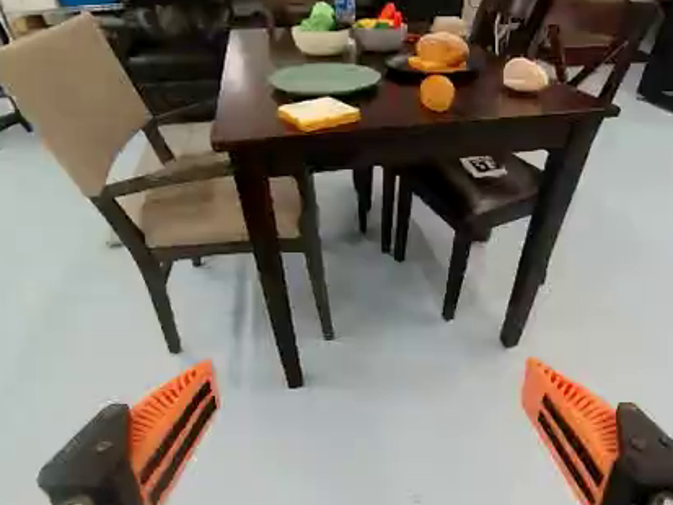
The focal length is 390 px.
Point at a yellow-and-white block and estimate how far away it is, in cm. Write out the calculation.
Position in the image: (318, 114)
Endpoints: (284, 120), (354, 107)
Size in pixels = √((354 - 284)² + (120 - 107)²) = 71 px
Actual size ≈ 12.7 cm
Distance from the camera = focal length × actual size / size in pixels = 390 × 12.7 / 71 = 69.8 cm
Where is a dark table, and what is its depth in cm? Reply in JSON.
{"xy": [403, 139], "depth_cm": 70.0}
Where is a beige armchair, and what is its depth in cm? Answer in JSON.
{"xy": [201, 196], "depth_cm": 103.4}
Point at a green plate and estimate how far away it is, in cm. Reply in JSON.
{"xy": [323, 80], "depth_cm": 86.9}
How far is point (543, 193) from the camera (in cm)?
91.2
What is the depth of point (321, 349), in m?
1.223
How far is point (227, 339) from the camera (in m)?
1.246
